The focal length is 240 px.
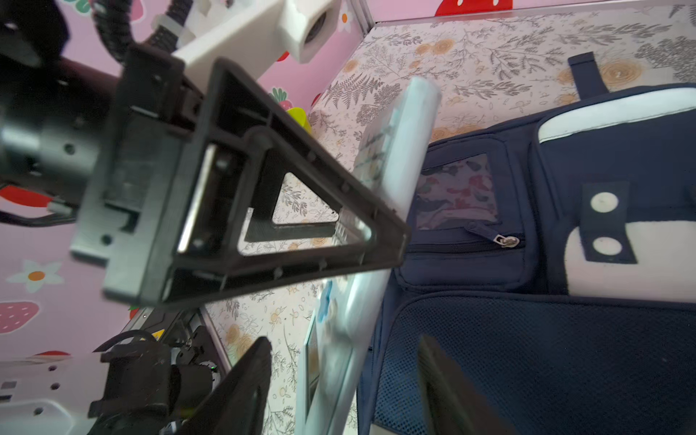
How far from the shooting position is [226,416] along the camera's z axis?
0.062m

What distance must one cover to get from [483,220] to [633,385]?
0.137m

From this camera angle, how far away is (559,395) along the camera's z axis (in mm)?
132

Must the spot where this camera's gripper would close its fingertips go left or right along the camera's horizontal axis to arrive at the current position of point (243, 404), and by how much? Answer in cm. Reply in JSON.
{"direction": "left", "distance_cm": 2.9}

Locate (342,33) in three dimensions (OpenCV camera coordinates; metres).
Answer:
(-0.005, -0.435, 0.635)

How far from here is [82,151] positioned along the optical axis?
0.237 ft

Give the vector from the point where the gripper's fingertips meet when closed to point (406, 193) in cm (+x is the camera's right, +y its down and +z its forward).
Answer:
(2.6, -5.8, 0.5)

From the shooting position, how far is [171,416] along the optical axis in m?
0.284

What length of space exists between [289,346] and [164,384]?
144 mm

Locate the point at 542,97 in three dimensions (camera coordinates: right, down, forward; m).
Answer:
(0.269, -0.145, 0.329)

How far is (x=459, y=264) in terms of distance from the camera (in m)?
0.220

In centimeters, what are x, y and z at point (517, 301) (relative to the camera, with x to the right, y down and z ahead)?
(11.8, 5.7, 16.6)

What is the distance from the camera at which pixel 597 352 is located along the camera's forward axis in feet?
0.431

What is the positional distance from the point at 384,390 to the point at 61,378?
0.983 ft

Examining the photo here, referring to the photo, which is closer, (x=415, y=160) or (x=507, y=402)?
(x=415, y=160)

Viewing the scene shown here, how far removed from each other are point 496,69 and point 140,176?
0.482m

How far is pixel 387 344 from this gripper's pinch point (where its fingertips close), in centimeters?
11.4

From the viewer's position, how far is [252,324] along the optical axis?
1.295 feet

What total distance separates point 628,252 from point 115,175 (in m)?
0.278

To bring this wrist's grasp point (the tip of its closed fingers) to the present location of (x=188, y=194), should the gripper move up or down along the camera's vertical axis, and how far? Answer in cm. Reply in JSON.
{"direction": "up", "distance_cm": 5.5}

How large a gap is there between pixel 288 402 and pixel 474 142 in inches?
14.91

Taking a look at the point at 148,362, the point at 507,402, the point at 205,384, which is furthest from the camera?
the point at 205,384

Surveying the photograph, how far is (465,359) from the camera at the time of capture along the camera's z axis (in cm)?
16.2

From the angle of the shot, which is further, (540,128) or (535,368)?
(540,128)

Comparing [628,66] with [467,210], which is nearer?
[467,210]

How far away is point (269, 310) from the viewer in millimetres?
392

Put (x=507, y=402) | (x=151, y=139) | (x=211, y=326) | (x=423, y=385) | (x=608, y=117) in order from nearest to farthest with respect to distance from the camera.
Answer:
(x=151, y=139)
(x=423, y=385)
(x=507, y=402)
(x=608, y=117)
(x=211, y=326)
